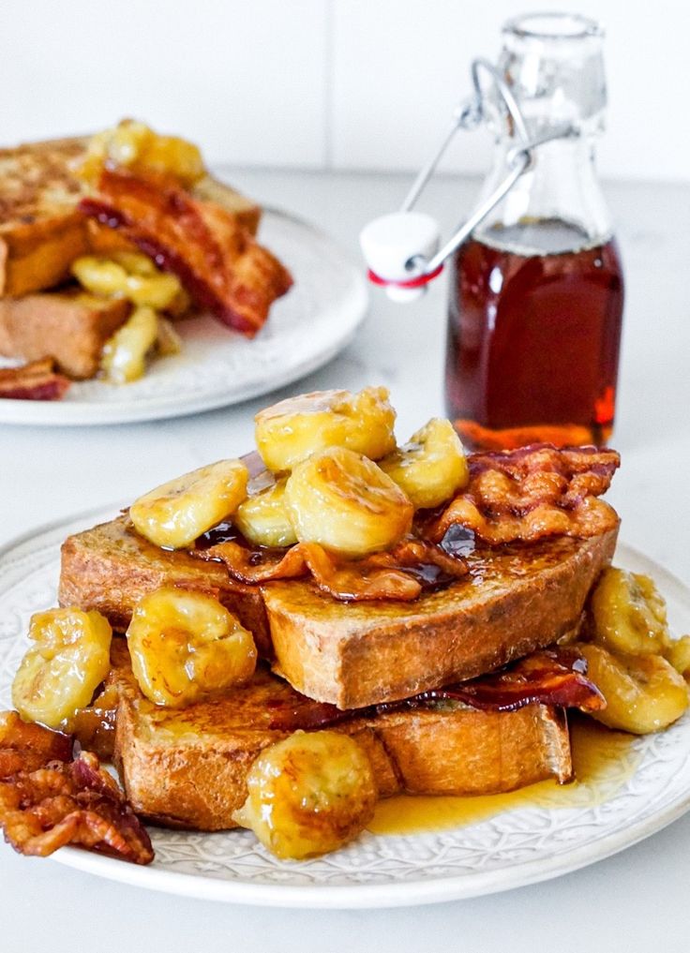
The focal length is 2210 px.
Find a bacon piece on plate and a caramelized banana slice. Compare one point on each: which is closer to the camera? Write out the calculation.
Bacon piece on plate: at (193, 245), depth ≈ 80.2 cm
Caramelized banana slice: at (307, 794), depth ≈ 50.4 cm
Compare the depths: 50.4 < 80.2
Closer: caramelized banana slice
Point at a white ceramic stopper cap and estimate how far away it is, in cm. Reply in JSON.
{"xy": [399, 247], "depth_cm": 64.6}
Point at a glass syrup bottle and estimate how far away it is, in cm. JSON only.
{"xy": [541, 261], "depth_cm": 67.5}
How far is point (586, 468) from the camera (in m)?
0.576
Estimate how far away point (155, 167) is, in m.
0.821
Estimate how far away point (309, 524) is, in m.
0.531
